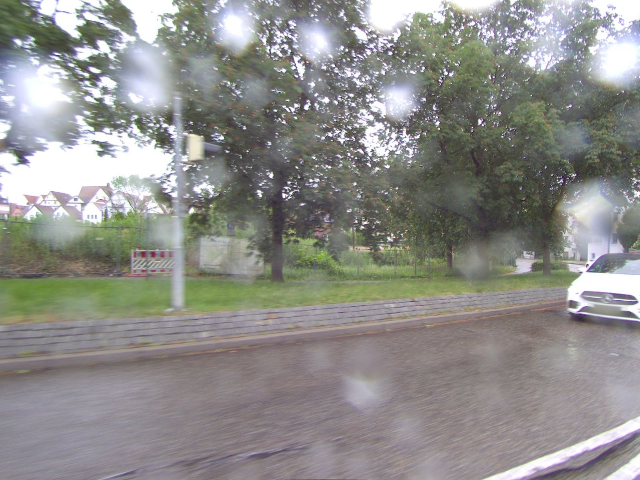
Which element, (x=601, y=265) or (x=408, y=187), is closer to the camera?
(x=601, y=265)

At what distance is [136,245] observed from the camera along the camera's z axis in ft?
54.2

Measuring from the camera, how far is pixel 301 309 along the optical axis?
6.94m

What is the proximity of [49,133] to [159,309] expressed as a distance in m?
4.13

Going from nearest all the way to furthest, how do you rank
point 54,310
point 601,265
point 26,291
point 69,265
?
point 54,310
point 26,291
point 601,265
point 69,265

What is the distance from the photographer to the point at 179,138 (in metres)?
6.35

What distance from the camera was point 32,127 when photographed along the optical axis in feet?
22.9

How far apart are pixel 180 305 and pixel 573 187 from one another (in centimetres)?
2500

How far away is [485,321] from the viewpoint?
26.7ft

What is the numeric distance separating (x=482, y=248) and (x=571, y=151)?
5.83 metres

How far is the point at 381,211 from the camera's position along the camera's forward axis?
1130cm

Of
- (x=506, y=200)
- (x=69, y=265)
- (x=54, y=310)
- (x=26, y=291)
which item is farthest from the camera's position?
(x=69, y=265)

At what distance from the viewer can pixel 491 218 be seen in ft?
58.9

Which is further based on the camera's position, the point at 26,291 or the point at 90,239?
the point at 90,239

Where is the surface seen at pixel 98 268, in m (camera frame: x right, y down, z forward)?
(-9.25, 1.14, 16.63)

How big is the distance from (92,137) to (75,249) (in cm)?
1043

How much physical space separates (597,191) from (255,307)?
23049 millimetres

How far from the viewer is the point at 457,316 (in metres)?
8.34

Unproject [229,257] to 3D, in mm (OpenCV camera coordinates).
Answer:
(-4519, 848, 19641)

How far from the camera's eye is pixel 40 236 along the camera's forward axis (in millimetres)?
16013

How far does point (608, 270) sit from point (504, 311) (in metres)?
2.53

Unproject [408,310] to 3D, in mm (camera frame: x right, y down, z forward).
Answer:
(1763, 1354, 7819)

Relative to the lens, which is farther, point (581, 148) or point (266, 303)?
point (581, 148)
